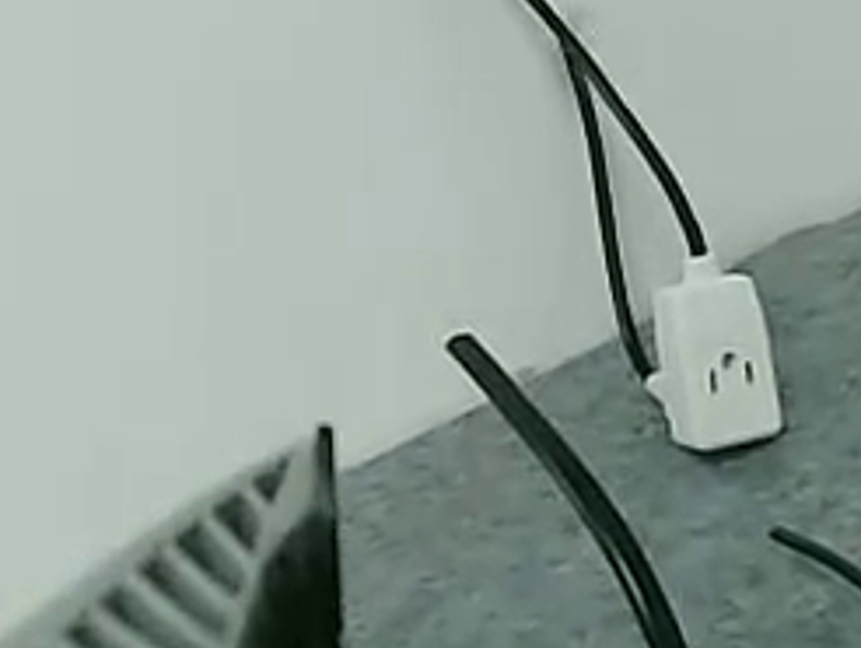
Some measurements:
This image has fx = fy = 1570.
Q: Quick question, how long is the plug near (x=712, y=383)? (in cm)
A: 5.8
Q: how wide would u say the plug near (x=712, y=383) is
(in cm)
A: 3.8
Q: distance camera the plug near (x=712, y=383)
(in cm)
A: 48.7
